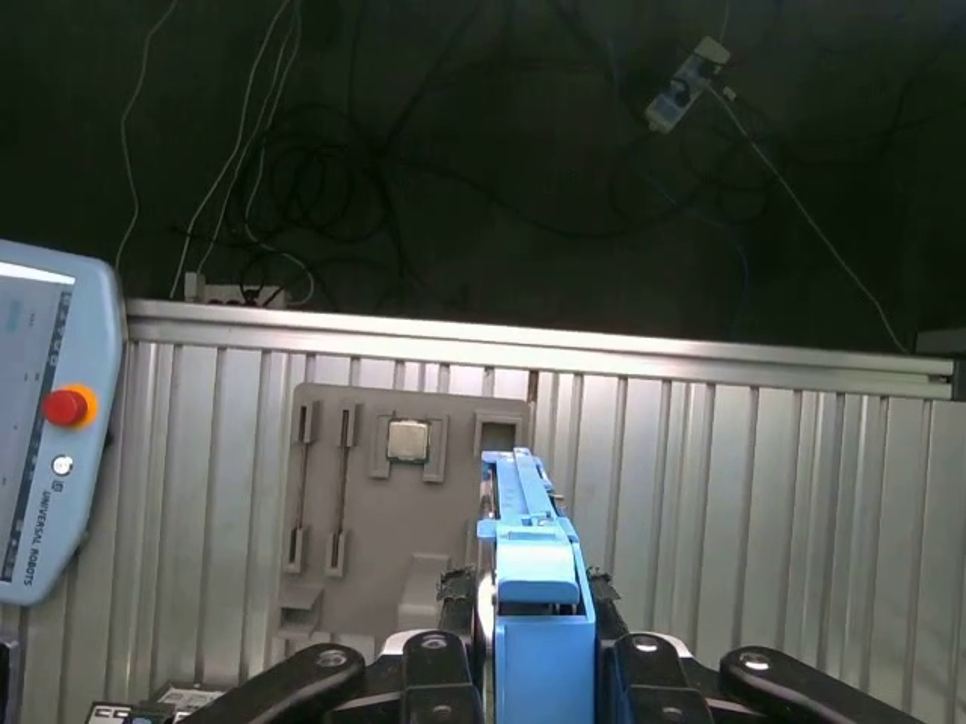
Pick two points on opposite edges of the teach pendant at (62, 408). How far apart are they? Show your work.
Physical span ~ 26.5 cm
Edge pixels: (62, 252), (62, 569)
Span in pixels = 569 - 252 = 317 px
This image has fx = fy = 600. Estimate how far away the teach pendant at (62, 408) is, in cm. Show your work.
Depth = focal length * physical span / span in pixels = 600 * 26.5 / 317 = 50.2 cm
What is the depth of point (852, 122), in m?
1.36
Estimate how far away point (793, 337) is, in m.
1.37
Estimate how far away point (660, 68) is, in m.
1.34
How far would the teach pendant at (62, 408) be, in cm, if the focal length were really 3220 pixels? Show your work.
Depth = focal length * physical span / span in pixels = 3220 * 26.5 / 317 = 269.2 cm
